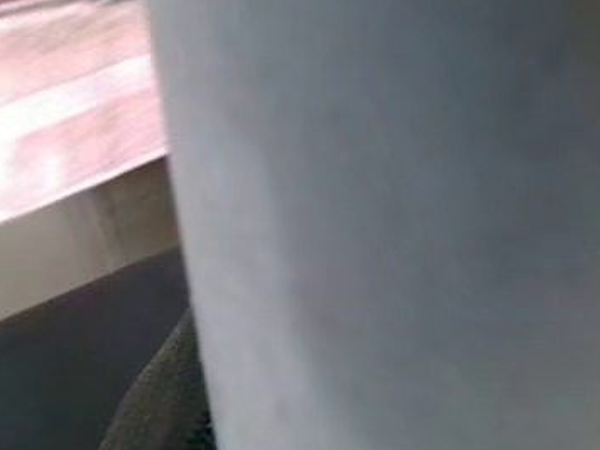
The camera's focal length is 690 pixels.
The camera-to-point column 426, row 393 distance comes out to 52 mm.
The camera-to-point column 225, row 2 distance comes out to 47 mm.
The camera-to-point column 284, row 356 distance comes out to 57 mm.
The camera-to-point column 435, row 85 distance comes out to 42 mm.
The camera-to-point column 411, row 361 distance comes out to 51 mm.
